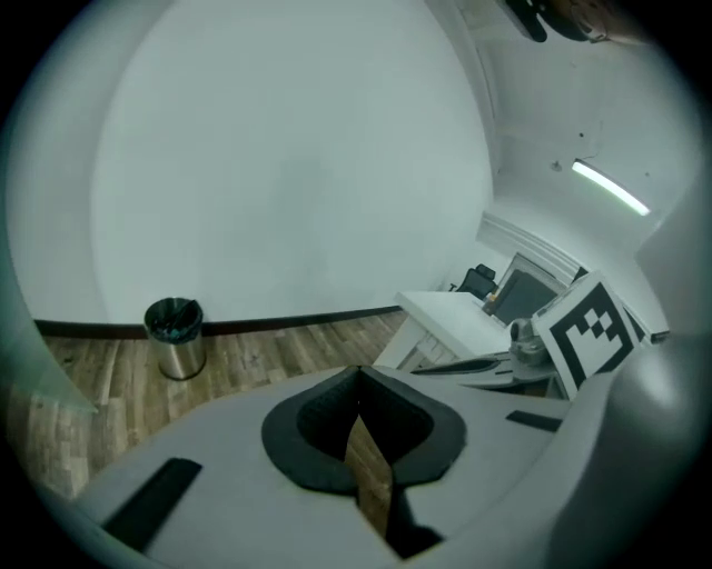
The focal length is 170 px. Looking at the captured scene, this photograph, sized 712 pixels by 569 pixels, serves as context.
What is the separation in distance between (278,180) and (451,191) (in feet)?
5.58

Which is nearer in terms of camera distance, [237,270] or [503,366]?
[503,366]

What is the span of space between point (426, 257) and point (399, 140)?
1346mm

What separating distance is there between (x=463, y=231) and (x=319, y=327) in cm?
251.6

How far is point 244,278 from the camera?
762 millimetres

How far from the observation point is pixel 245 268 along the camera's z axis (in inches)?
29.24

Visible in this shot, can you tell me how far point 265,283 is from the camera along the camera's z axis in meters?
0.86

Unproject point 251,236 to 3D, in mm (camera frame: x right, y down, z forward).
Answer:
(-489, -220, 689)

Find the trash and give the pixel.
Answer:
(175, 320)

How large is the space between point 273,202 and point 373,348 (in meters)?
1.27

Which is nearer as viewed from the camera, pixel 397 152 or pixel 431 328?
pixel 431 328

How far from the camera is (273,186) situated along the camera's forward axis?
2.077 ft

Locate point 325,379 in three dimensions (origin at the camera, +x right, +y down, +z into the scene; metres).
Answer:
(-0.018, 0.054, 0.085)

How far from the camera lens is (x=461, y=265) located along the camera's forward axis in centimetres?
314.2

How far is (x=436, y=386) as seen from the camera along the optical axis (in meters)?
0.07

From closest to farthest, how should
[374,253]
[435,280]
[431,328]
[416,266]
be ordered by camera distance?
[431,328] < [374,253] < [416,266] < [435,280]

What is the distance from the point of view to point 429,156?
1078 millimetres

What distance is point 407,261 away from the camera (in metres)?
1.70
